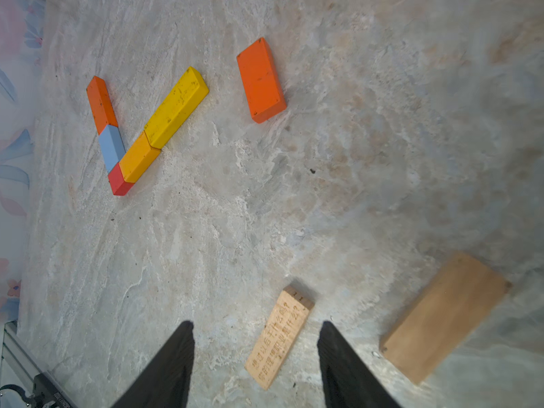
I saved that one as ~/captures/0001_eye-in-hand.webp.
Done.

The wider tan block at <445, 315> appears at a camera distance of 13.9 cm.
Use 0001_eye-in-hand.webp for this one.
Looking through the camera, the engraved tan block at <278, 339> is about 18.1 cm away.
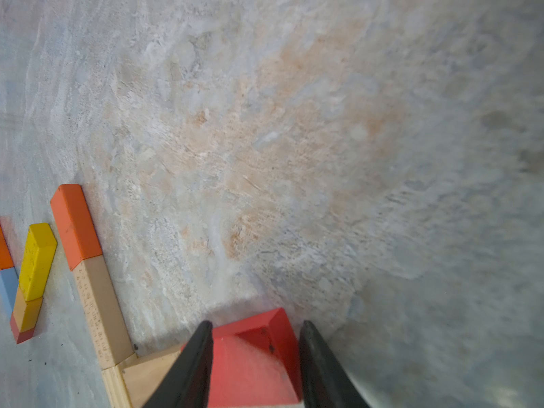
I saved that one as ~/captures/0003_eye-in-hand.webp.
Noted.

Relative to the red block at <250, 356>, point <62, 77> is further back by 8.9 cm.
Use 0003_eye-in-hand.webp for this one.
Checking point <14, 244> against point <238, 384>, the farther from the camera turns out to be point <14, 244>.
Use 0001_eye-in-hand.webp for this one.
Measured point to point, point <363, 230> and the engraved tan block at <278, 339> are 10.2 cm apart.
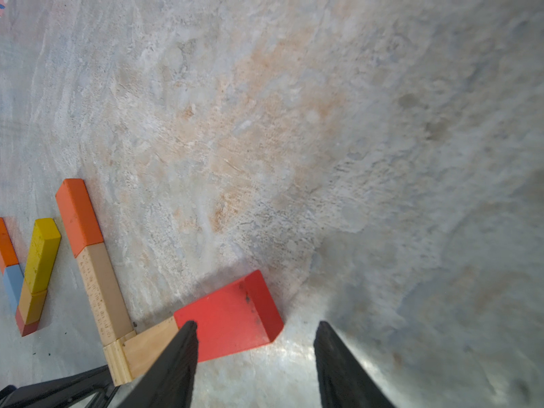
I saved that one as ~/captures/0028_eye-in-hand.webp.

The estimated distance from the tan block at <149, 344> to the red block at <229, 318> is 8.1 cm.
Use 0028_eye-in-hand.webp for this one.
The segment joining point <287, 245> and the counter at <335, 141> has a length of 4.9 cm.
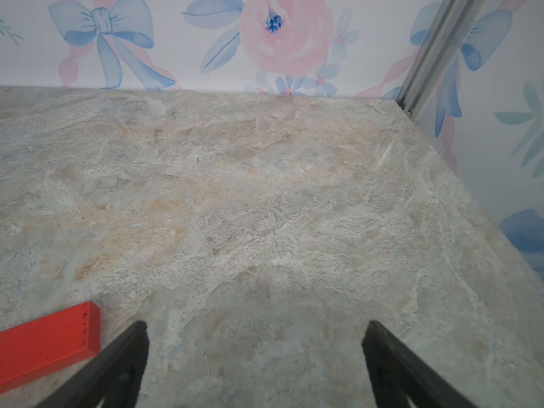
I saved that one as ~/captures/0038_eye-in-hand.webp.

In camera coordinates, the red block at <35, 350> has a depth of 13.1 cm.
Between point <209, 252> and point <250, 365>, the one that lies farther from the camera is point <209, 252>.
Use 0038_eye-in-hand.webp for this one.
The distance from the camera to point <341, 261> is 20.4 cm.
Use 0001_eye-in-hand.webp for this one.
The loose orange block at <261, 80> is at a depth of 19.6 cm.
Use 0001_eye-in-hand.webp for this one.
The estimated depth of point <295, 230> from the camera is 19.3 cm.
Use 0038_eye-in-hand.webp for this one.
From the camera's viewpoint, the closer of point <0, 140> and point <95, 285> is point <95, 285>.
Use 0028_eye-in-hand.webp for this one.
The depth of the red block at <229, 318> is 11.3 cm.
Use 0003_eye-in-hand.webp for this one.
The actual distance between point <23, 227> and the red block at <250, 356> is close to 34.8 cm.
